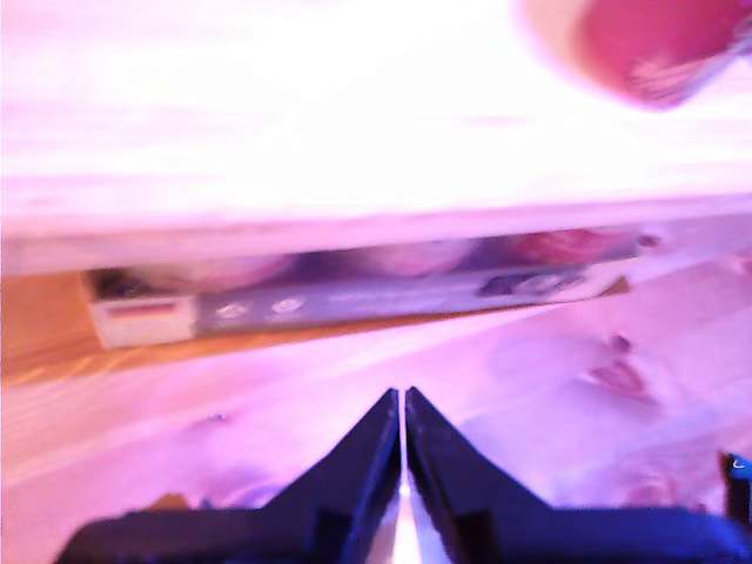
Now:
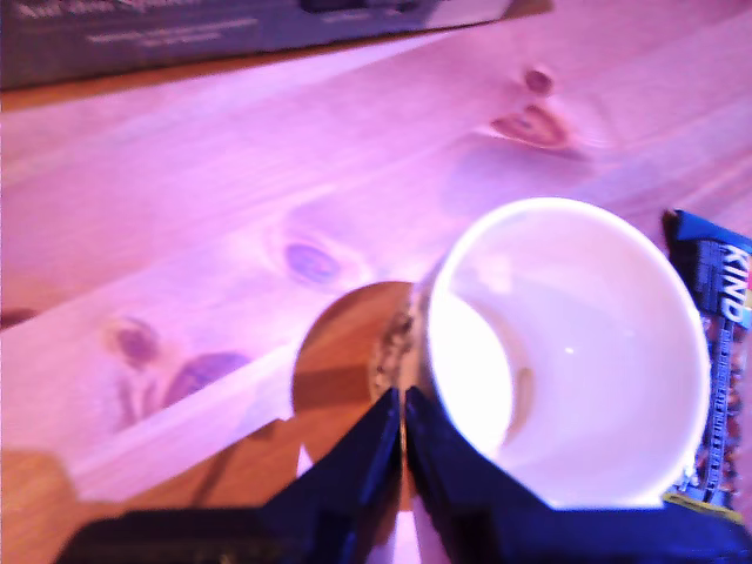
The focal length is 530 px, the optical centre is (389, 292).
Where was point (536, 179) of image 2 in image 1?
[623, 417]
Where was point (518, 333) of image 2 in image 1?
hidden
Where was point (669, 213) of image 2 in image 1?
[724, 455]
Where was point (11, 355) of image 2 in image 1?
hidden
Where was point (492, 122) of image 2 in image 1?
[591, 372]
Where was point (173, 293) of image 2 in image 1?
hidden
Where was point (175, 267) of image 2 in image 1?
hidden
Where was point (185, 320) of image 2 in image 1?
hidden
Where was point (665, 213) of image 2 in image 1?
[722, 455]
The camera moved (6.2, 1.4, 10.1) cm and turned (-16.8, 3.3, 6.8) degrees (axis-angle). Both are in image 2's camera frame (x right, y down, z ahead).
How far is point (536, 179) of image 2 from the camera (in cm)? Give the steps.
Same point in image 1: (623, 417)
Lens distortion: small
Without the rotation = (623, 417) rotated by (16.8, -3.3, -6.8) degrees = (587, 233)
Shift in y = 233 − 179 = 54 px
Pixels from centre = 233 − 292 = -59 px
Depth = (focal length × move down − pixels from centre × move ahead) / shift = (530 × 1.4 − (-59) × 10.1) / 54 = (742 − (-595.9)) / 54 = 1337.9 / 54 = 24.8 cm
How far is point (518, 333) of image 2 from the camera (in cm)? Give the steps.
Same point in image 1: hidden, so can't triangulate
Estimated depth ≈ 20.1 cm
